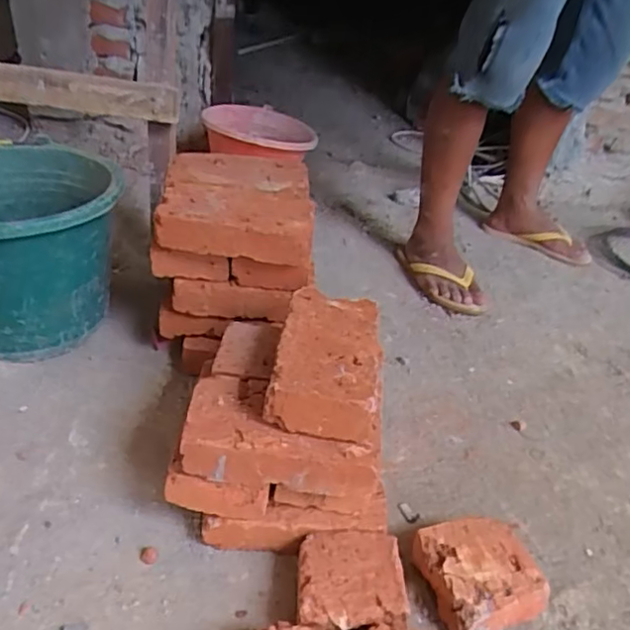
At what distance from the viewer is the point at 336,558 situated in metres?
0.588

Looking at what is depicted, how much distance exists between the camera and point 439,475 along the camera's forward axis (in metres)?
0.748

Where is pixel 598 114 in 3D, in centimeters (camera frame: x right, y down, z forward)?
(57.3, -40.5, 121.7)

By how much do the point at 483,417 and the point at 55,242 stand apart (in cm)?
59.9

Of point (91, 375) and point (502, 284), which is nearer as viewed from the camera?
point (91, 375)

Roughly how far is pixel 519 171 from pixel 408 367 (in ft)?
1.541

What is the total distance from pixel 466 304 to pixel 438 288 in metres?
0.054

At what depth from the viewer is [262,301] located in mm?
774

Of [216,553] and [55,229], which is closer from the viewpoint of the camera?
[216,553]

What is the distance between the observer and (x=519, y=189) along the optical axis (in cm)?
115.6

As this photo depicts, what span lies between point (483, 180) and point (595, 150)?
238 millimetres

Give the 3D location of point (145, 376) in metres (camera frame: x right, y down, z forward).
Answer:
(-0.237, 0.086, 0.840)

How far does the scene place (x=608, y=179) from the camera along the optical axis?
1.341 m

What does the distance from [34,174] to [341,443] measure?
0.631 m

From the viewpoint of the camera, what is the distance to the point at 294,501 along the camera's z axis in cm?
62.5

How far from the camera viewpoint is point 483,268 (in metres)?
1.138

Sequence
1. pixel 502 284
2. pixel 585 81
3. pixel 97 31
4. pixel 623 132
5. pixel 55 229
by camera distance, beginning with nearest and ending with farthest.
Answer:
pixel 55 229
pixel 585 81
pixel 502 284
pixel 623 132
pixel 97 31

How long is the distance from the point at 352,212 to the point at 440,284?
0.314m

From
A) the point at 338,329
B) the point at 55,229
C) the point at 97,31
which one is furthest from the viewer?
the point at 97,31

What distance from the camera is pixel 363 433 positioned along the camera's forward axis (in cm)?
56.0

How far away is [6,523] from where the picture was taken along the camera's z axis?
0.620 metres

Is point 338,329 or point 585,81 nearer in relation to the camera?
point 338,329

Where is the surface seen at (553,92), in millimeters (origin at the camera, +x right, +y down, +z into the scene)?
(383, -358, 969)
